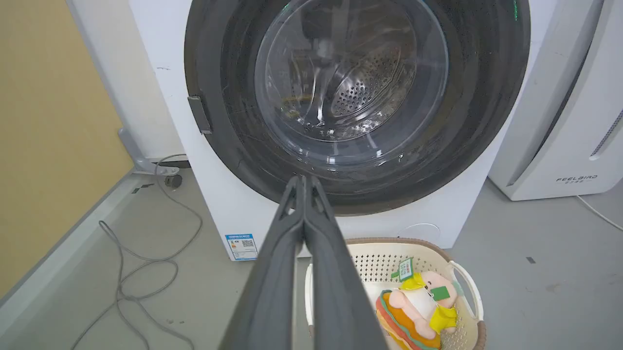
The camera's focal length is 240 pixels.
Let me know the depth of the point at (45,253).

672 mm

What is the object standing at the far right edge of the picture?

It is a white appliance-like unit with printed lettering near its base.

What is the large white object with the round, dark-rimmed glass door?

It is a front-loading washing machine.

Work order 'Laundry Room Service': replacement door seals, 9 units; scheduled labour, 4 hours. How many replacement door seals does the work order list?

9 units

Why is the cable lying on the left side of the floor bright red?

It is not red; it is grey.

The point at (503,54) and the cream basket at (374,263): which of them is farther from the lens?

The cream basket at (374,263)

